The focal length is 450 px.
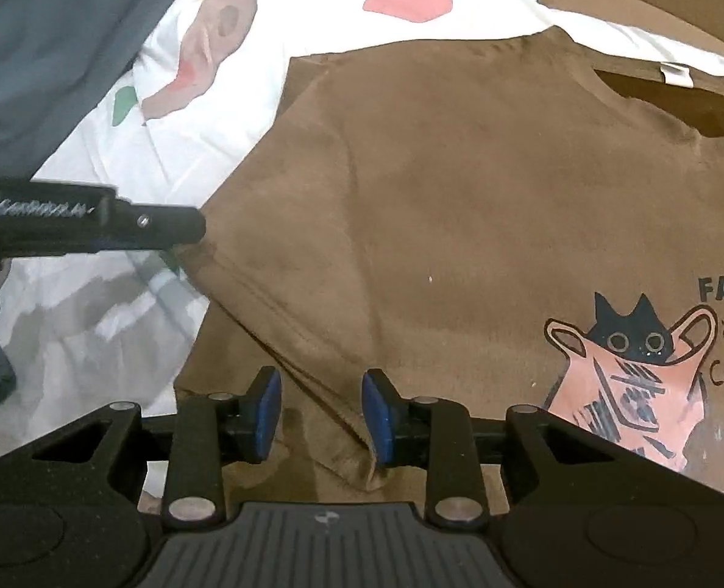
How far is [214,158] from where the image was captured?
0.289m

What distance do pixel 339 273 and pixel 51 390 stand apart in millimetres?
202

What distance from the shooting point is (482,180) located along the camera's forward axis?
0.779 ft

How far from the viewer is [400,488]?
172 mm

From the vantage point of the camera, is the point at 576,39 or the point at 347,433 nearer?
the point at 347,433

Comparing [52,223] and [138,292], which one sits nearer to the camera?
[52,223]

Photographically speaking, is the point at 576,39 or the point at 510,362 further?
the point at 576,39

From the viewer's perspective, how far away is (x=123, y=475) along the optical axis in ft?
0.223

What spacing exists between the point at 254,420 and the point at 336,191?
6.77 inches

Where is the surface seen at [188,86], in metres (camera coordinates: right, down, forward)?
(-0.148, -0.179, 0.342)

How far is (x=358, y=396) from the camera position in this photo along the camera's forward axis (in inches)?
7.79

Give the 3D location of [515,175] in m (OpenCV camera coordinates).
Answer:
(0.086, -0.065, 0.236)

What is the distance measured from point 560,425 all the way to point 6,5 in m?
0.488

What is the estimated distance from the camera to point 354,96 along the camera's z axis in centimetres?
26.5

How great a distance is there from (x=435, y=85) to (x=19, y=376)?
349 millimetres

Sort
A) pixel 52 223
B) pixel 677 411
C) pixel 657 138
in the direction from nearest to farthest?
1. pixel 52 223
2. pixel 677 411
3. pixel 657 138

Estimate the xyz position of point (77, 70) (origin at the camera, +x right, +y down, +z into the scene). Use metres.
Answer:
(-0.274, -0.216, 0.337)

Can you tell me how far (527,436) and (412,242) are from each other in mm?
156

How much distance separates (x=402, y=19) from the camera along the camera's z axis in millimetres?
293

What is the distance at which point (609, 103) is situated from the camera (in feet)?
0.815

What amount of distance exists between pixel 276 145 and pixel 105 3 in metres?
0.266

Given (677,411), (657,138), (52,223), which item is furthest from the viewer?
(657,138)

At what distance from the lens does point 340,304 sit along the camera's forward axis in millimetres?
219
